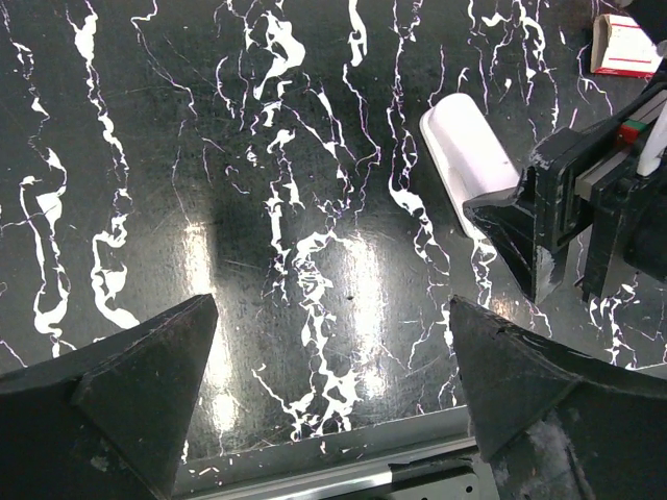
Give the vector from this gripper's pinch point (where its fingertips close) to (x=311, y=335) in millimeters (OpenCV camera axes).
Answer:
(-16, 43, 157)

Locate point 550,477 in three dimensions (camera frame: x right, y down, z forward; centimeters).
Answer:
(4.3, 4.5, 8.1)

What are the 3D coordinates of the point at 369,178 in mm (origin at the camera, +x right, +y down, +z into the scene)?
(26, -56, 302)

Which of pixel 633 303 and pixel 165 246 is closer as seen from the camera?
pixel 165 246

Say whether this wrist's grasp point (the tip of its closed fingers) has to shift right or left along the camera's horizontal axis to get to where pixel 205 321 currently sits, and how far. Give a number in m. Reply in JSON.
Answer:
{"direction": "left", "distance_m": 0.043}

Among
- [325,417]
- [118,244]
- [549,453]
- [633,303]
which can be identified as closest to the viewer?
[549,453]

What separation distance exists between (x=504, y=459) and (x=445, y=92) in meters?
0.27

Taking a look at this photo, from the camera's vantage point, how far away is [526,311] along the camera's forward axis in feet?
1.12

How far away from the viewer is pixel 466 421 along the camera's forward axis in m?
0.35

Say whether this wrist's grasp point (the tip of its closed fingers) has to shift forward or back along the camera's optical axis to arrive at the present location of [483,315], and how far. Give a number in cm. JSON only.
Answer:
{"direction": "back", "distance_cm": 2.6}

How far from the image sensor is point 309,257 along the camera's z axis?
30.0 cm

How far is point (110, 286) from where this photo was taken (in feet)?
0.90

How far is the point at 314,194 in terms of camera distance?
0.29m

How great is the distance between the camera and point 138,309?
28.0 centimetres

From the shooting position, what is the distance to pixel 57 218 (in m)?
0.26

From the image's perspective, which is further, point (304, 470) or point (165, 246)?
point (304, 470)

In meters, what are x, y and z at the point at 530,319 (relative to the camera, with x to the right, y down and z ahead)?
(0.166, 0.055, 0.342)

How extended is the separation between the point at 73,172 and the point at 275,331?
0.17 meters

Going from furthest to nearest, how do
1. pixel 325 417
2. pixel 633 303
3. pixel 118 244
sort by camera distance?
pixel 633 303 → pixel 325 417 → pixel 118 244

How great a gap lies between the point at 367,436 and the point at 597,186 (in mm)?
262

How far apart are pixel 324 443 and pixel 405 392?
0.08m

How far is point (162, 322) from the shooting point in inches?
4.45

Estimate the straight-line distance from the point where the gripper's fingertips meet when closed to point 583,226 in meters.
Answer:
0.12

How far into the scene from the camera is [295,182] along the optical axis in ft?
0.96

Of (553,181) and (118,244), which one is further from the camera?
(118,244)

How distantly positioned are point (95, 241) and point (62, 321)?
59 millimetres

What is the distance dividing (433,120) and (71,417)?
0.27m
